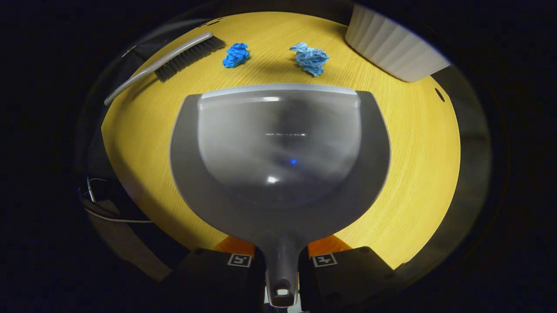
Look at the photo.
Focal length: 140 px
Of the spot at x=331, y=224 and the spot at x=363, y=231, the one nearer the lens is the spot at x=331, y=224.
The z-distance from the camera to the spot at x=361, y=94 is 13.8 cm.
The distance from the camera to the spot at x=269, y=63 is 15.7 cm.
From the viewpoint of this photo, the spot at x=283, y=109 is 14.6 cm away.
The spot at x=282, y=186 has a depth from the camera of 14.7 cm.
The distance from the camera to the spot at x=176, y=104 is 15.8 cm.
